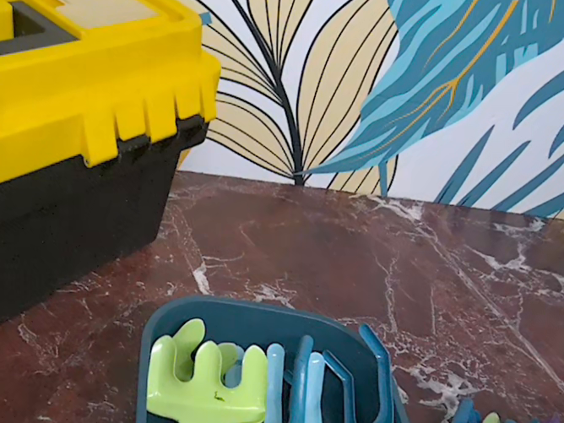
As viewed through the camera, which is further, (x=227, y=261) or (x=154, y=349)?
(x=227, y=261)

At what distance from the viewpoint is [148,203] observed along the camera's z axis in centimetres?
44.7

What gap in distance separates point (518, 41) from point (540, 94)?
0.233ft

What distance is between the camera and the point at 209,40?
0.548 metres

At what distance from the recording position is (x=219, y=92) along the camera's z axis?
576mm

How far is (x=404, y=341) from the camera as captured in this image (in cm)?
51.5

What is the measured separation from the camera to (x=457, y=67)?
0.646m

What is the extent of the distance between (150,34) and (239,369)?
0.203 metres

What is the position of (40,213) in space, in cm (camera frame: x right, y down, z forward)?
(-15.0, 0.0, 33.5)

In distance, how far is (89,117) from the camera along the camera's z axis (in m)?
0.319

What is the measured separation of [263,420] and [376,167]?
401 millimetres

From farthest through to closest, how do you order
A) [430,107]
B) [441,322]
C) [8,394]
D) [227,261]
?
1. [430,107]
2. [441,322]
3. [227,261]
4. [8,394]

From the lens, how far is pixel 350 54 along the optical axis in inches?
23.68

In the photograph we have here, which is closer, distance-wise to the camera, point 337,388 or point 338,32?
point 337,388

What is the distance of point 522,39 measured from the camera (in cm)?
65.2

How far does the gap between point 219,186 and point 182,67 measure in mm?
224

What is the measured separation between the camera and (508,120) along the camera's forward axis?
701 mm

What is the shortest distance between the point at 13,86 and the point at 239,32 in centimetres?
30.3

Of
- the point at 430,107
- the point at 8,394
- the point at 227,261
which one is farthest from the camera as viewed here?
the point at 430,107

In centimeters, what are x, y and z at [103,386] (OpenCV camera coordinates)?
(-12.2, 11.1, 36.2)

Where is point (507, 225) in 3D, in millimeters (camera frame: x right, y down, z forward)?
(258, 24, 751)

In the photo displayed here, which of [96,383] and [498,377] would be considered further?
[498,377]

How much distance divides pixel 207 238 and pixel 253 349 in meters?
0.208
